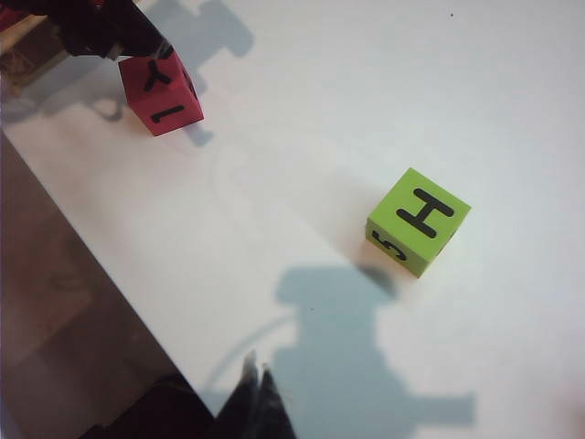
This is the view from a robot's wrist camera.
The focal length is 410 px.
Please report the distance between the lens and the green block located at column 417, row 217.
11.4 in
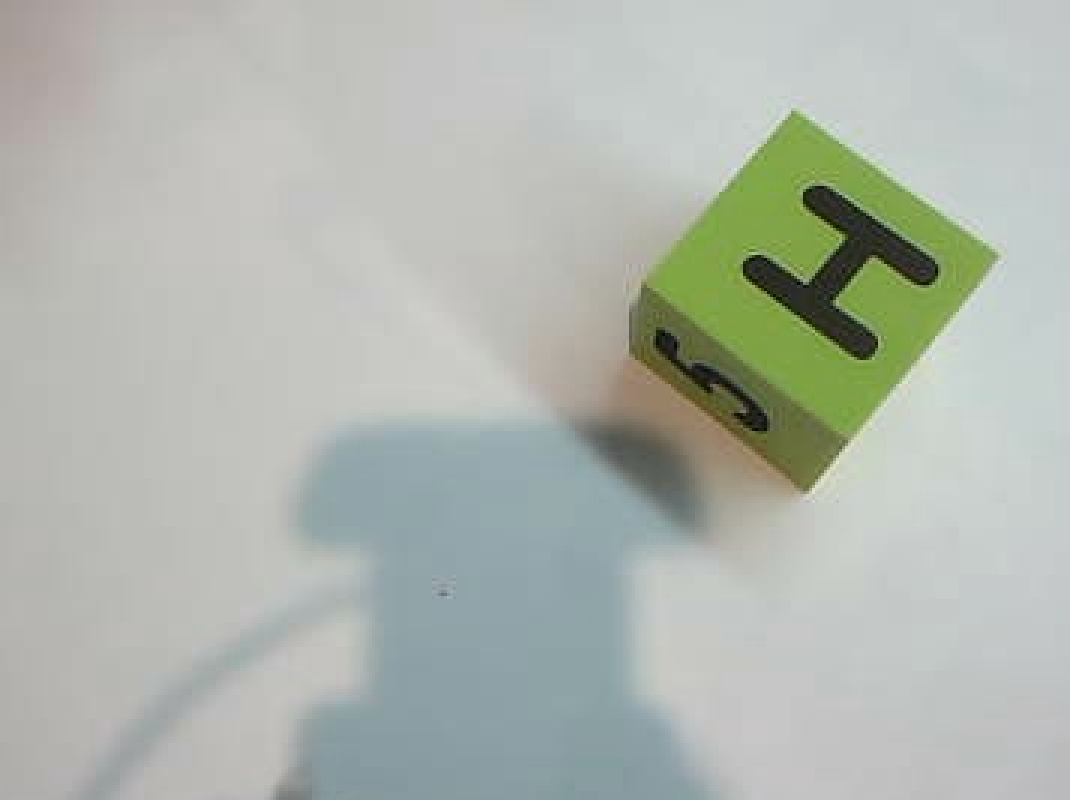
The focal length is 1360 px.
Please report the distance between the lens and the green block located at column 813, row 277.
10.8 in
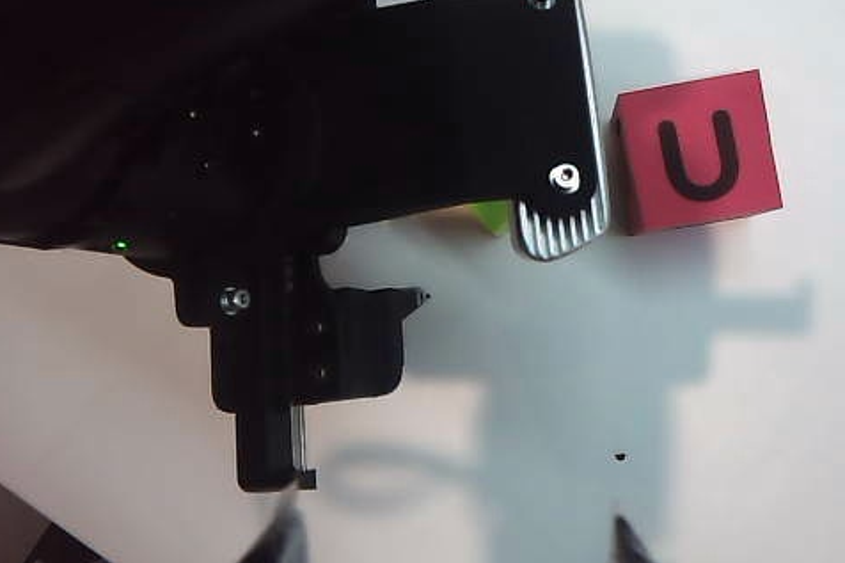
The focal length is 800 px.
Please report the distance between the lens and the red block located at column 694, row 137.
11.2 in
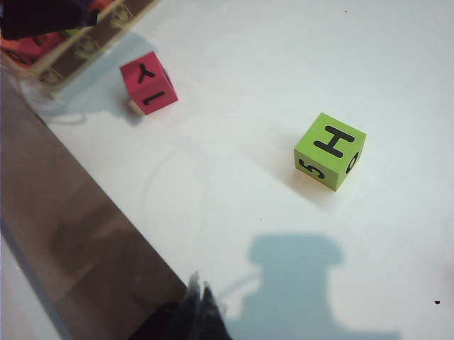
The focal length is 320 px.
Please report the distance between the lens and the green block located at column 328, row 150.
12.5 in
